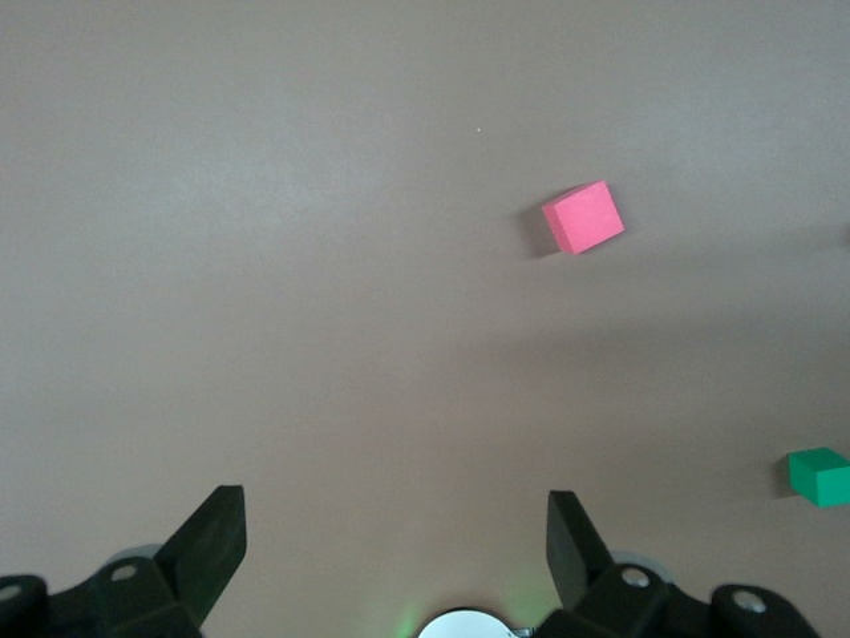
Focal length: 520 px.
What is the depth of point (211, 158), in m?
0.595
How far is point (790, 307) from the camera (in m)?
0.627
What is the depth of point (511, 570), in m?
0.702
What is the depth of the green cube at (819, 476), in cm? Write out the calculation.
Actual size ~ 7.3 cm
Opposite edges: (817, 448), (822, 506)
Size in the image = sqrt((822 - 817)**2 + (506 - 448)**2) = 58 px
Distance = focal length * actual size / size in the image = 520 * 7.3 / 58 = 65.4 cm
